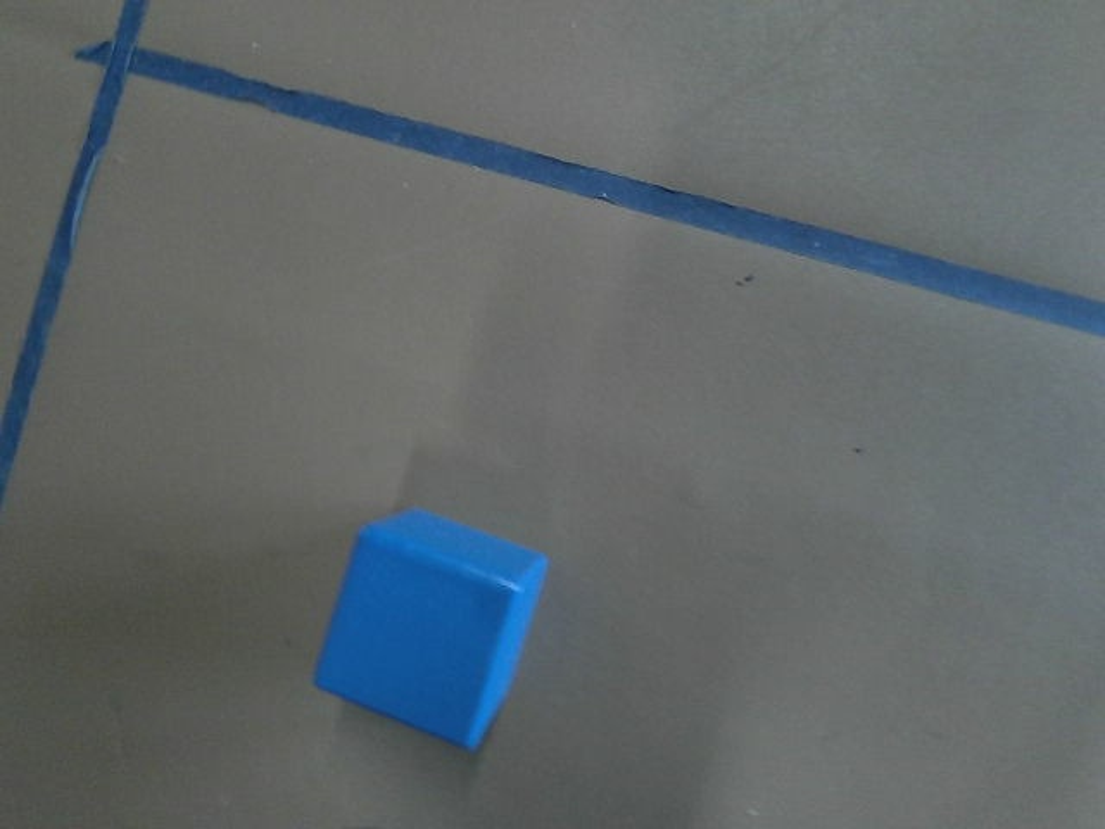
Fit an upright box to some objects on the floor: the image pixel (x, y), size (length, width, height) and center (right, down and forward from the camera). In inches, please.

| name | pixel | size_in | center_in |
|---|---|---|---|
| blue cube | [432, 613] | [2.0, 2.0, 2.0] | [-1.3, 2.4, 9.8] |

